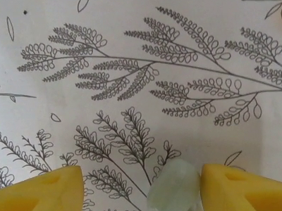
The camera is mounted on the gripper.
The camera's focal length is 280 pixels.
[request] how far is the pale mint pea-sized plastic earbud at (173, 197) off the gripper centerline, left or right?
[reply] right: 1.1 cm
